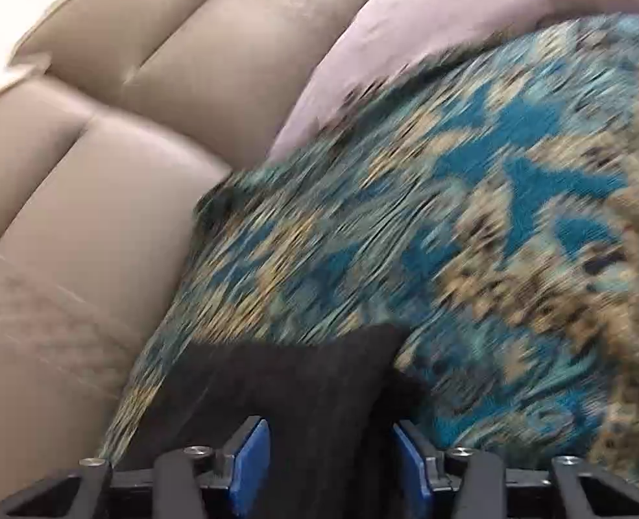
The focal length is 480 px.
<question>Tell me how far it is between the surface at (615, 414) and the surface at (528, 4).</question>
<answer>around 35.3 centimetres</answer>
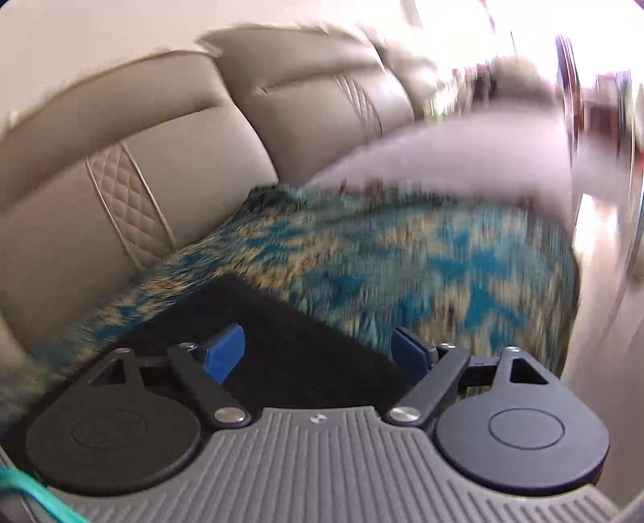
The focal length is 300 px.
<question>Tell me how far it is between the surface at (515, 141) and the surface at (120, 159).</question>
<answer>around 81.1 centimetres</answer>
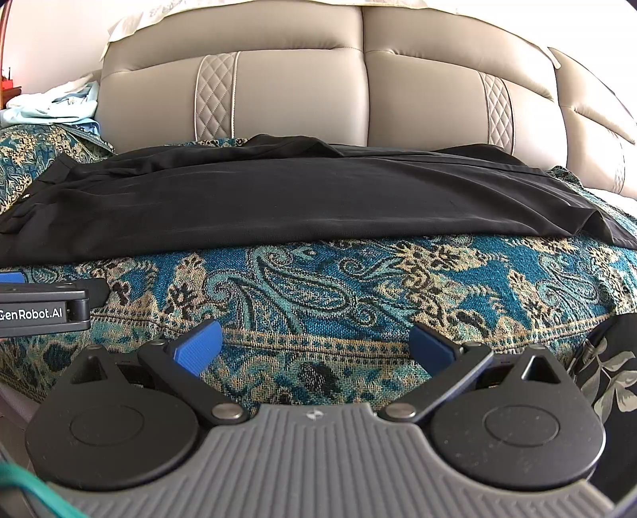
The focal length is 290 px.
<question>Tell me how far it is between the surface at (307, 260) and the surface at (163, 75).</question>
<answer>around 63.4 centimetres</answer>
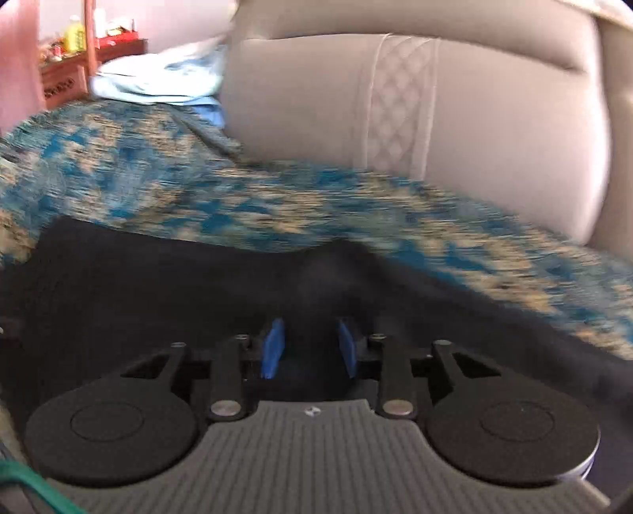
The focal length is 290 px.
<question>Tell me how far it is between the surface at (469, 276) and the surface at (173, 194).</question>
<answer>around 38.7 centimetres</answer>
